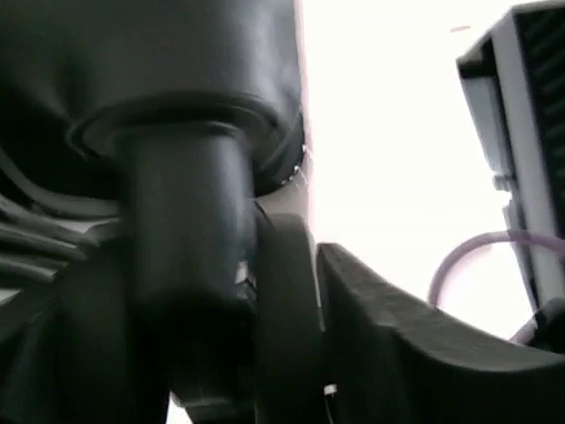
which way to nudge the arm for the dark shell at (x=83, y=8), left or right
left
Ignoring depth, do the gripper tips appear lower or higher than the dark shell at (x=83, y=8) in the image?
lower
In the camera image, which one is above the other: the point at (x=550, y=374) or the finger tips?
the finger tips
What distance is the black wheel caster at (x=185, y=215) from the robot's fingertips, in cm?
about 5.5 cm
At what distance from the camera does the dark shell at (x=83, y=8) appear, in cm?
about 9.8 cm
